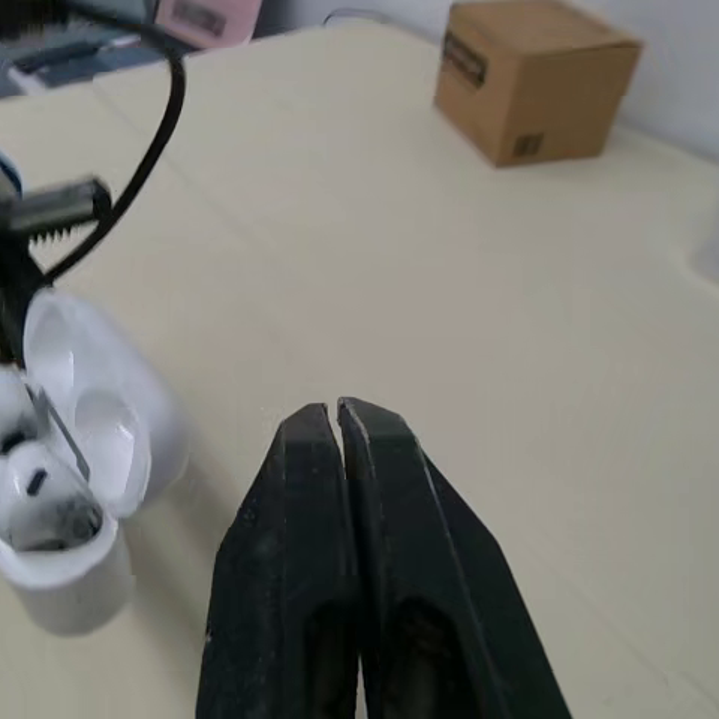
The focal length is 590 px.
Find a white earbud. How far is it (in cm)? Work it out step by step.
Pixel: (47, 508)
Opposite edges: (4, 470), (79, 545)
Span in pixels = √((79 - 4)² + (545 - 470)²) = 106 px
Actual span ≈ 1.6 cm
Depth = focal length × actual span / span in pixels = 590 × 1.6 / 106 = 8.9 cm
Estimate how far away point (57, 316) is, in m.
0.12
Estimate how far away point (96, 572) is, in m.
0.09
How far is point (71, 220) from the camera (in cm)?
16.4
